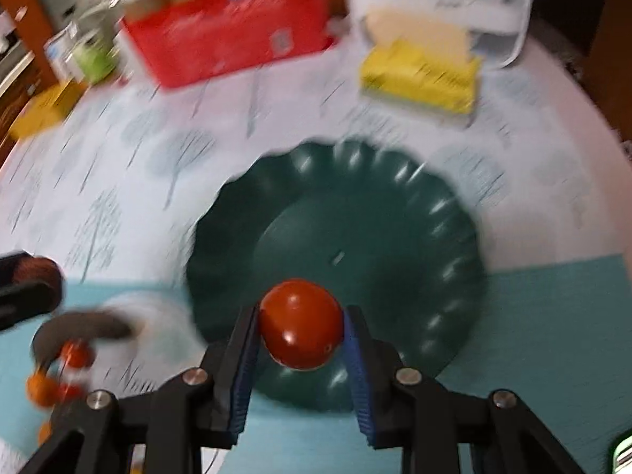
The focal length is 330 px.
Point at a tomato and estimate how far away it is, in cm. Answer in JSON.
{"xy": [300, 316], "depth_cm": 10.7}
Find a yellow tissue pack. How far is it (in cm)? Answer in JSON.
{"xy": [401, 70], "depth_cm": 31.2}
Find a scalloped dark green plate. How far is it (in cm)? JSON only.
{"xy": [351, 217], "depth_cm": 28.2}
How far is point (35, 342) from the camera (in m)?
0.241
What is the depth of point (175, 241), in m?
0.307
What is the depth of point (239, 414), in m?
0.069
